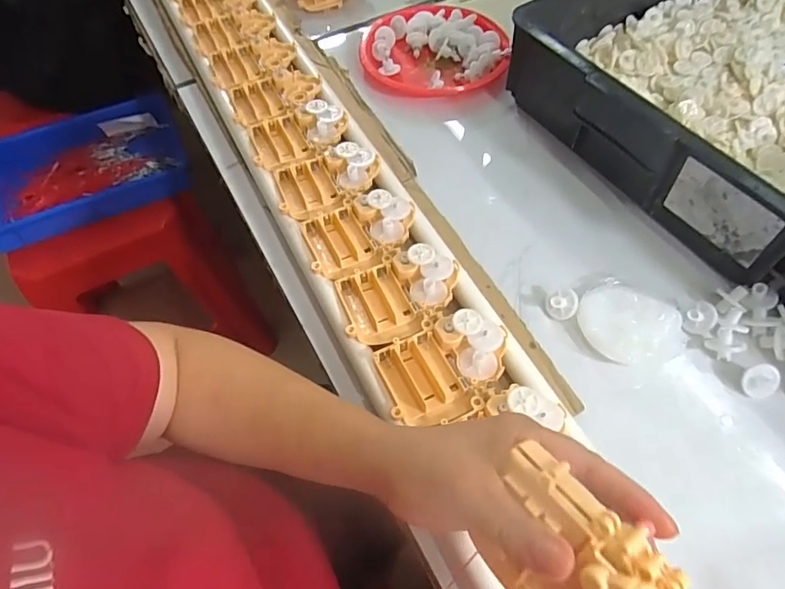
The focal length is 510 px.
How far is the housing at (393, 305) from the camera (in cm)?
42.1
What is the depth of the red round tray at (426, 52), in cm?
64.3
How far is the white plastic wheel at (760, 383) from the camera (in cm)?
39.5
